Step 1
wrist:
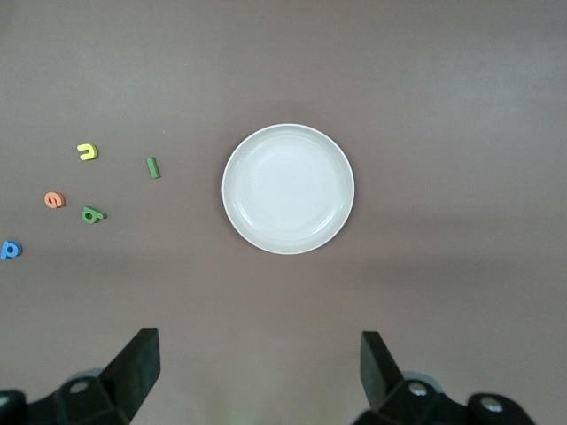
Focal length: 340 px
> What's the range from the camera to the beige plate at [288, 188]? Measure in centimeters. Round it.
54 cm
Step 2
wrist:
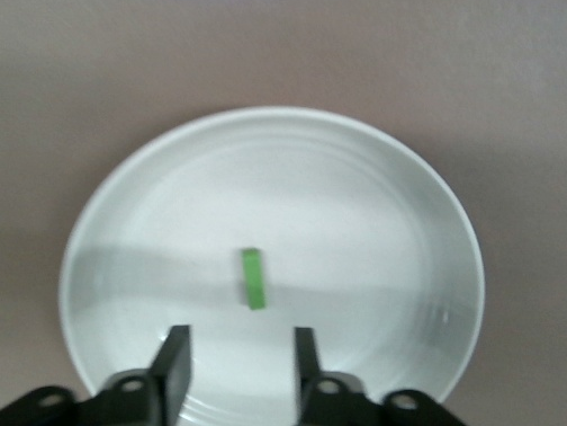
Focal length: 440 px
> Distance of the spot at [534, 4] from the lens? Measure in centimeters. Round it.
19 cm
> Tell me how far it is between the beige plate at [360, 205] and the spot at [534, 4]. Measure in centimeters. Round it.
12 cm
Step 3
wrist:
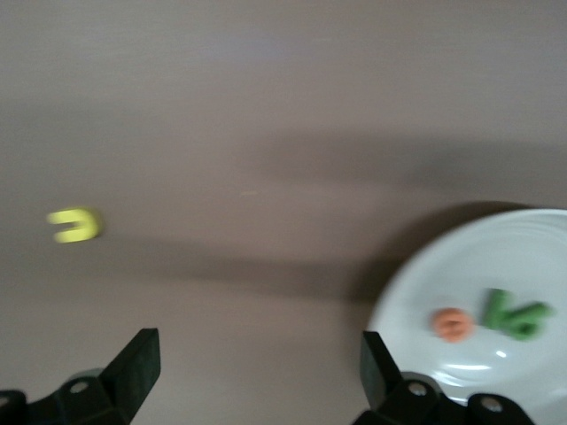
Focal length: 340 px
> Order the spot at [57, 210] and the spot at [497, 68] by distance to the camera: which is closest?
The spot at [497, 68]
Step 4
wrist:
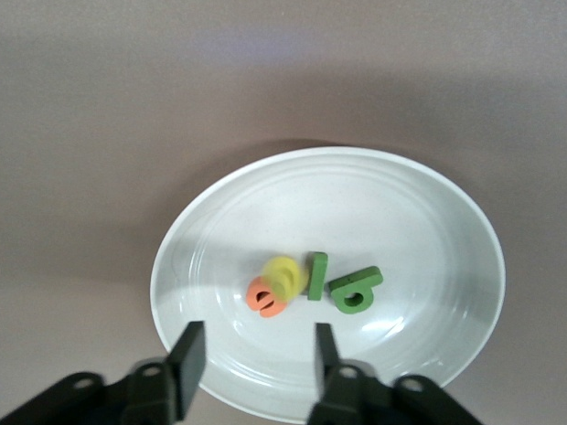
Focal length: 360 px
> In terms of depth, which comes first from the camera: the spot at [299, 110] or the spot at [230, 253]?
The spot at [299, 110]
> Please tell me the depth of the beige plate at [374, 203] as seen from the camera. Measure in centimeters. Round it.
19 cm
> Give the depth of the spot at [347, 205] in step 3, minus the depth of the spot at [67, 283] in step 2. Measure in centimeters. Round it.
4 cm
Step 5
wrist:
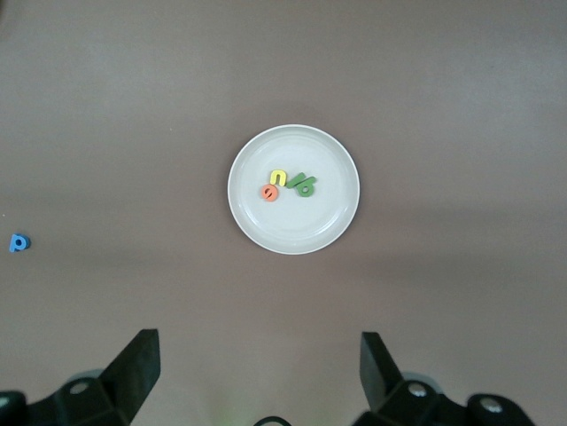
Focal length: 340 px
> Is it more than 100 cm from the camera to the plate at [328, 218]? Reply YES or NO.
NO
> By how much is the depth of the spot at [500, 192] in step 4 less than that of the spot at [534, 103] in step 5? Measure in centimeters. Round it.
31 cm
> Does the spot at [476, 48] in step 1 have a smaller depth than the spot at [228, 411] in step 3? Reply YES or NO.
NO
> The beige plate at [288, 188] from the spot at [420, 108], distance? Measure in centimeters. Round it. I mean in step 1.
23 cm
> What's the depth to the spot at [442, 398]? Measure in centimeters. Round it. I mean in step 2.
23 cm
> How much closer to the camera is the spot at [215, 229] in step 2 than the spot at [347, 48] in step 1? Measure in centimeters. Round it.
28 cm
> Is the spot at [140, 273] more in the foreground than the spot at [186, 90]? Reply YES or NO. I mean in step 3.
NO
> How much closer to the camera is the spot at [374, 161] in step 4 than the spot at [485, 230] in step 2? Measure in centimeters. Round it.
5 cm
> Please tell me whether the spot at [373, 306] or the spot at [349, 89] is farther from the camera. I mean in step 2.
The spot at [373, 306]
